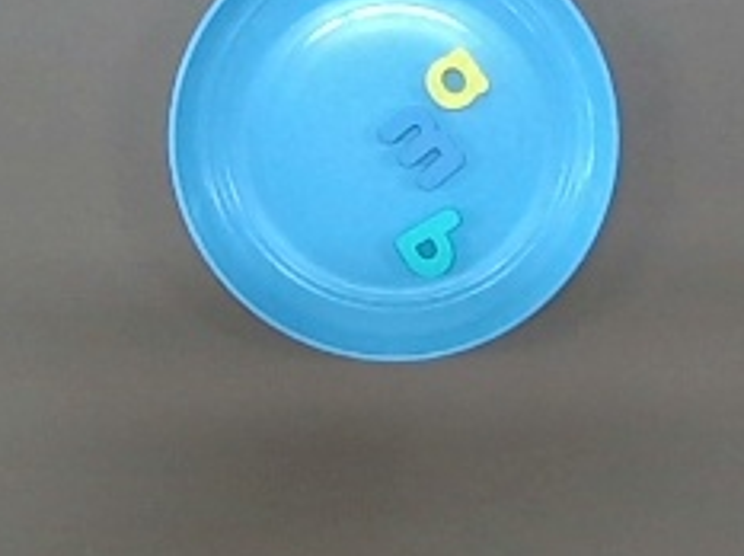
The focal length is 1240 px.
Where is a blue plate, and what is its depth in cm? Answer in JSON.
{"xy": [298, 231], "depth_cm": 56.5}
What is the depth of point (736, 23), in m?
0.56
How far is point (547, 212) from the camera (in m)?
0.56
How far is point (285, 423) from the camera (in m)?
0.58
